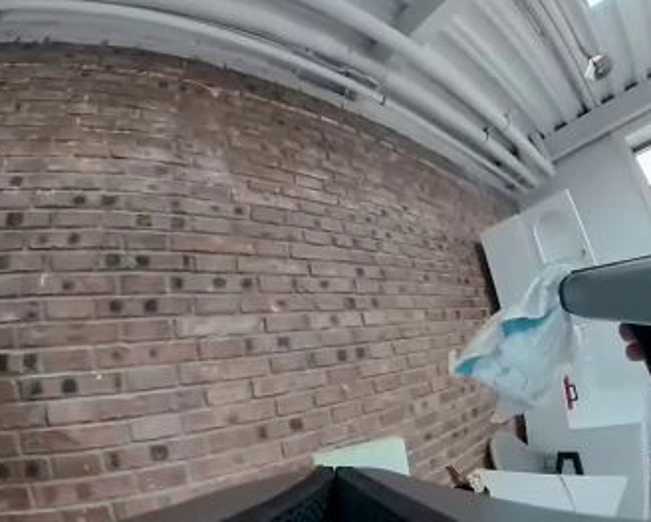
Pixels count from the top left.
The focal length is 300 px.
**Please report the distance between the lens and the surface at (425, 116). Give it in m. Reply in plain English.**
Around 1.66 m.

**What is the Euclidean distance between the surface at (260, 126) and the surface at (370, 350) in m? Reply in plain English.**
0.92 m

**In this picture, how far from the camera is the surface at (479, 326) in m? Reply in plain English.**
Roughly 1.45 m from the viewpoint.

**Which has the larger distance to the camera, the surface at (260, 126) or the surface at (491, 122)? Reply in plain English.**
The surface at (491, 122), I'd say.

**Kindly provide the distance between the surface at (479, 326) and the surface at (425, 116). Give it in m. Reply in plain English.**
1.21 m

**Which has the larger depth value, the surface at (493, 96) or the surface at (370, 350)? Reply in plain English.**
The more distant is the surface at (493, 96).

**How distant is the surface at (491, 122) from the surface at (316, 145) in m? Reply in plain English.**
1.20 m or so.

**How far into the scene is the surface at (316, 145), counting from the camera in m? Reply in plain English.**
Roughly 1.26 m.

